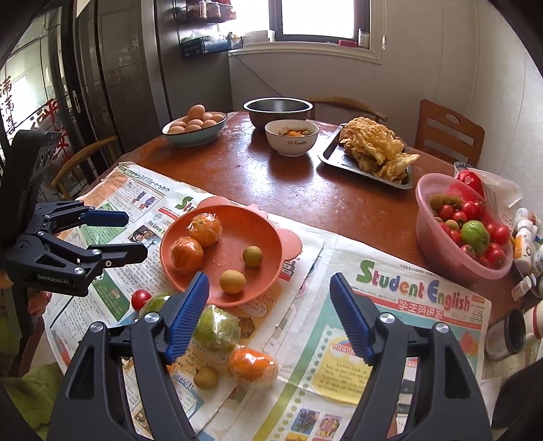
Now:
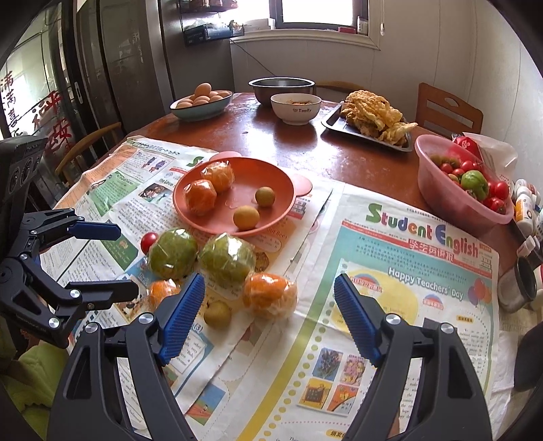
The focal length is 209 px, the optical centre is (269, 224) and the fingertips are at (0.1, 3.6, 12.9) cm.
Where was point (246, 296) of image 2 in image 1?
[230, 370]
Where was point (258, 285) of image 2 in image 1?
[241, 364]
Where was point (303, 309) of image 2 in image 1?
[285, 375]
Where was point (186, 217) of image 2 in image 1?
[173, 276]
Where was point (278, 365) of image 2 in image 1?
[261, 420]
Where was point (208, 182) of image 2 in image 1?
[194, 242]
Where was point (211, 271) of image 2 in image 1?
[199, 340]
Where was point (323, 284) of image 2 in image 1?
[306, 352]
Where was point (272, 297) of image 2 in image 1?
[253, 376]
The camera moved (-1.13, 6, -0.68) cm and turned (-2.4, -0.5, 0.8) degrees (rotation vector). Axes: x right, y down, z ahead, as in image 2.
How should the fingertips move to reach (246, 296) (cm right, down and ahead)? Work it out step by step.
In image 1: (230, 370)
Lens distortion: too large to triangulate
Depth by eye ≈ 14.8 cm
Right of the camera ≈ -1.7 cm
Down from the camera ≈ 5.4 cm
Offset = (right, down, depth) - fingertips = (-1.7, 5.4, 14.8) - (0.1, 3.6, 12.9) = (-1.8, 1.8, 1.9) cm
If I closed now, would that point be between the fingertips? no
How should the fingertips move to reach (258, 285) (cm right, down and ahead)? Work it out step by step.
In image 1: (241, 364)
Lens distortion: too large to triangulate
Depth by eye ≈ 14.7 cm
Right of the camera = (x - centre x) · depth / focal length = (258 - 269) · 14.7 / 209 = -0.8 cm
Down from the camera = (y - centre y) · depth / focal length = (285 - 224) · 14.7 / 209 = 4.3 cm
Offset = (right, down, depth) - fingertips = (-0.8, 4.3, 14.7) - (0.1, 3.6, 12.9) = (-0.9, 0.7, 1.8) cm
If I closed now, would that point be between the fingertips? no
